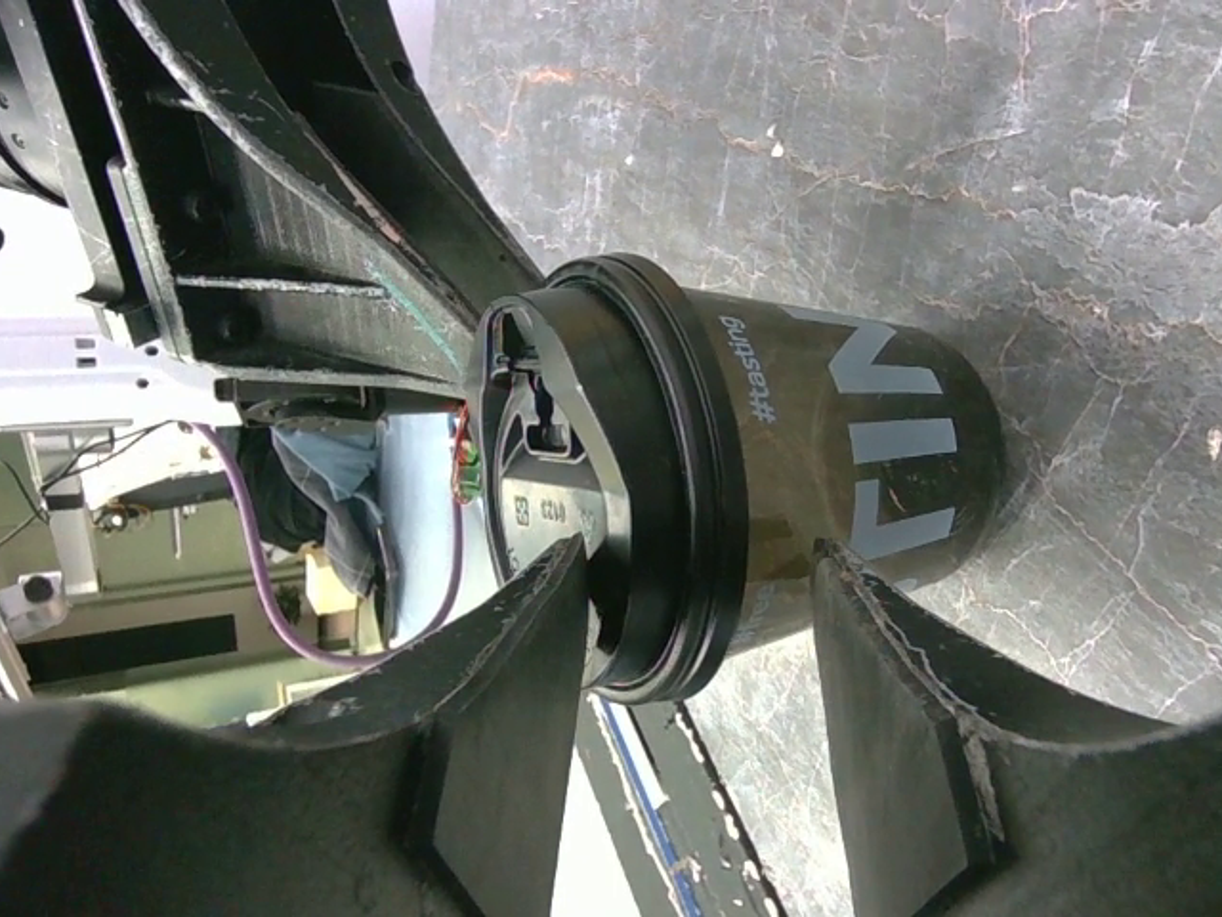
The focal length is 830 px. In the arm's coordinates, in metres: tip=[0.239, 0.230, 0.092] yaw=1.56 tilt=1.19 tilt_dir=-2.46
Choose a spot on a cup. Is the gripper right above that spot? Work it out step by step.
Cup: at (820, 459)
Where the gripper would land: (932, 524)
Offset right in the image ≈ 0.010 m, after correcting for the viewing angle (in raw pixels, the point is left of the landing spot)
Offset up in the image ≈ 0.016 m
Image right, in the arm's axes = (cos(yaw), sin(yaw)) = (cos(1.56), sin(1.56)) = (0.011, 1.000)
Image up, in the arm's axes = (-sin(yaw), cos(yaw)) = (-1.000, 0.011)
Move = offset right * image right + offset up * image up = 0.010 * (0.011, 1.000) + 0.016 * (-1.000, 0.011) = (-0.016, 0.010) m
Goal = tip + move = (0.239, 0.230) + (-0.016, 0.010) = (0.223, 0.240) m
Distance to move = sqrt((-0.016)^2 + 0.010^2) = 0.019 m
Lined up (within 0.02 m)? 0.019 < 0.02, so yes
